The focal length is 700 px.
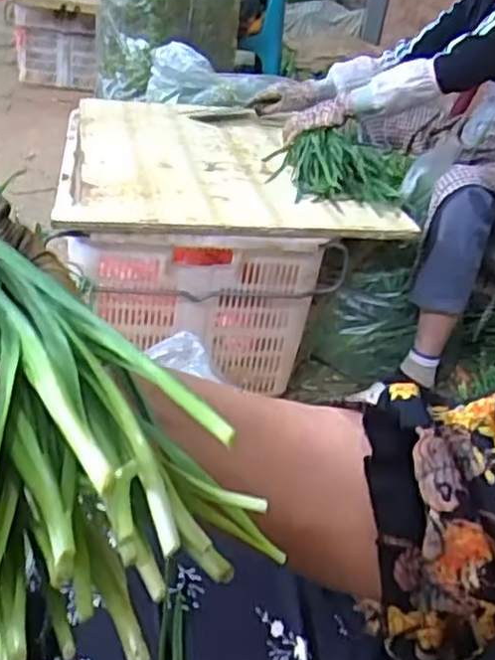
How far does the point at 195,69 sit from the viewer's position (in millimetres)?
1717

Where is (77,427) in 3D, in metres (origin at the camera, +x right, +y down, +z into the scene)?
(-0.048, 0.027, 0.197)

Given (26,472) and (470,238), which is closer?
(26,472)

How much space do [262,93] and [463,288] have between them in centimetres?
73.1

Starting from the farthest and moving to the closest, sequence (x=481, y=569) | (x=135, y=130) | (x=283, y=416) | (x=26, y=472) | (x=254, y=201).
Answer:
(x=135, y=130)
(x=254, y=201)
(x=283, y=416)
(x=481, y=569)
(x=26, y=472)

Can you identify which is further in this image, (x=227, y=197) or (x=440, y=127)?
(x=440, y=127)

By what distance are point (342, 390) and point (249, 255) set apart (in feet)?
1.353

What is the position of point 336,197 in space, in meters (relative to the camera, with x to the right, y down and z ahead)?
(0.156, -0.233, 1.223)

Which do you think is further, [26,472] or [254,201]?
[254,201]

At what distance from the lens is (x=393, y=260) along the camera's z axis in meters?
1.301

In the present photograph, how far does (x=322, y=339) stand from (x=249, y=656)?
1.005 meters

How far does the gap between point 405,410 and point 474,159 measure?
125.7cm

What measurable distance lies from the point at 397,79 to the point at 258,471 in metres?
1.146

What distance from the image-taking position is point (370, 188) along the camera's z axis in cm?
125.6

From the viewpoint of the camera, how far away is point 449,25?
4.908ft

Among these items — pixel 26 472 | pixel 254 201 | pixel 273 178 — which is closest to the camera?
pixel 26 472

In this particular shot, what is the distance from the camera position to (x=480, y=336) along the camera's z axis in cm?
151.2

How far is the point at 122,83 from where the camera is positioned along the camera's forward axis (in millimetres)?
2604

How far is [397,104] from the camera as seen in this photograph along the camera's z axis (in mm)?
1357

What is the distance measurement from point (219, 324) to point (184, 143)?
1.468 feet

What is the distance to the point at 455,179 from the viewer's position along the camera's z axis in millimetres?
1196

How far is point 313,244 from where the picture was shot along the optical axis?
1135 mm

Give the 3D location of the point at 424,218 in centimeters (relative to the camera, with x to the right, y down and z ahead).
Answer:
(31.8, -20.2, 126.5)
